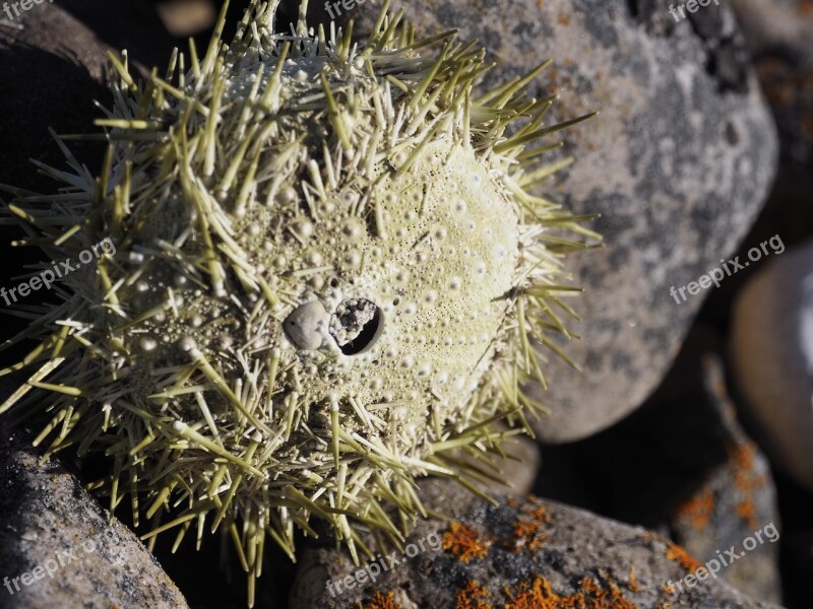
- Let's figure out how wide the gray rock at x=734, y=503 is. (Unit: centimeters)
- About 1.7 cm.
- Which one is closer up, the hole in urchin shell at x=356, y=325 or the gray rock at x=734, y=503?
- The hole in urchin shell.
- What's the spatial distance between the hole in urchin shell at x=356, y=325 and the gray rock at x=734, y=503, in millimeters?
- About 98 mm.
